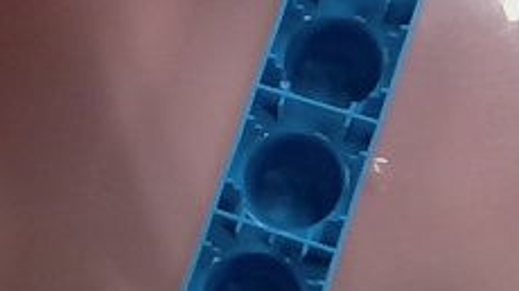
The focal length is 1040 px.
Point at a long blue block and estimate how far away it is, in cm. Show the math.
Location: (289, 138)
Edge pixels: (254, 88), (377, 131)
Apparent size = √((377 - 254)² + (131 - 88)²) = 130 px
True size ≈ 3.1 cm
Distance = focal length × true size / apparent size = 1040 × 3.1 / 130 = 24.8 cm
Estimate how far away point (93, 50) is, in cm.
29.8
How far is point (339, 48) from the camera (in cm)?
25.7
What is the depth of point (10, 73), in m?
0.301
